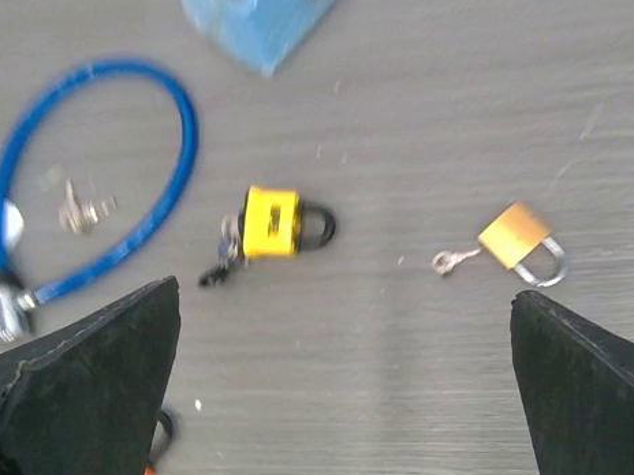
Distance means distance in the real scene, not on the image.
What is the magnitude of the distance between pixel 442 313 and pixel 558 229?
0.317 ft

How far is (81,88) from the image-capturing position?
54.2 cm

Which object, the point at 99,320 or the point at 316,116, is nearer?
the point at 99,320

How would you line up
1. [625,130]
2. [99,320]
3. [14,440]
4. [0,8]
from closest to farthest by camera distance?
[14,440] < [99,320] < [625,130] < [0,8]

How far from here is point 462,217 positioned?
410mm

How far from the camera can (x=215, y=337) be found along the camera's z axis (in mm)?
432

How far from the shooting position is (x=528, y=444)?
0.355 m

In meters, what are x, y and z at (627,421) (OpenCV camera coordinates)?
(0.046, 0.027, 0.084)

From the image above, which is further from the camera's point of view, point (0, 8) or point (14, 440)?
point (0, 8)

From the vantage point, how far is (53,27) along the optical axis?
57.6 centimetres

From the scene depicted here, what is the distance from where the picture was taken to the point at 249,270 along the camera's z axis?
441 millimetres

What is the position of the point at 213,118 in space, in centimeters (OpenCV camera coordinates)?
(-8.5, -9.9, 49.3)

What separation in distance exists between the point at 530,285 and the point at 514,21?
0.691 feet

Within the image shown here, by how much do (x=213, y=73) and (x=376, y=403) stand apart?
0.305 metres

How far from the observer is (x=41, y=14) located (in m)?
0.586

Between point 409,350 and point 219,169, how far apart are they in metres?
0.207

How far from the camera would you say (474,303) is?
0.389 m

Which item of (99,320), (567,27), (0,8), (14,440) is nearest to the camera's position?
(14,440)

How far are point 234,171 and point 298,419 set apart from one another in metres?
0.197

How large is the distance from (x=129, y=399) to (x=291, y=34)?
401 mm

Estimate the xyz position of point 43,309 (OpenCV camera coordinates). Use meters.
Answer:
(-0.216, 0.057, 0.477)

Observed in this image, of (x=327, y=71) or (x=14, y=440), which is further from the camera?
(x=327, y=71)

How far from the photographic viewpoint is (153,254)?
467mm
